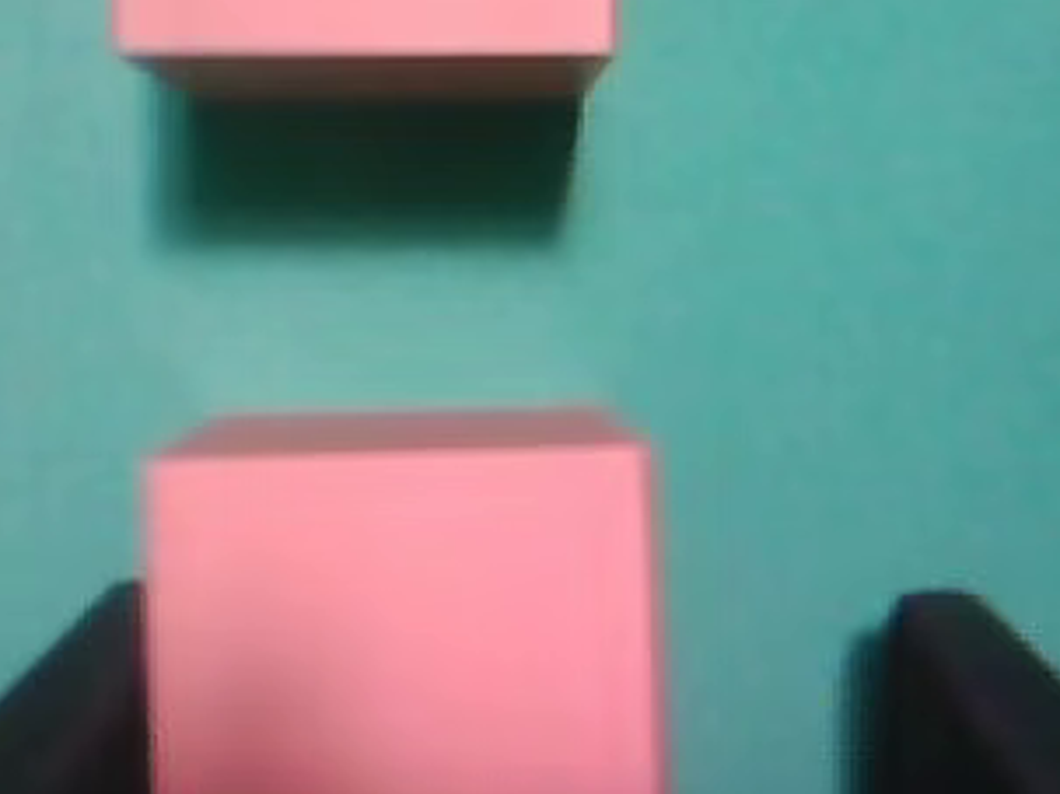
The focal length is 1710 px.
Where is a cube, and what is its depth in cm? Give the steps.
Pixel: (404, 634)
Opposite edges: (152, 702), (659, 684)
Span in the image = √((659 - 152)² + (702 - 684)²) = 507 px
Actual span ≈ 2.7 cm
Depth = focal length · actual span / span in the image = 1710 · 2.7 / 507 = 9.1 cm
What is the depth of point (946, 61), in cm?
13.2
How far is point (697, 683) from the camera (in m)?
0.13
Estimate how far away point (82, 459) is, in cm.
12.6
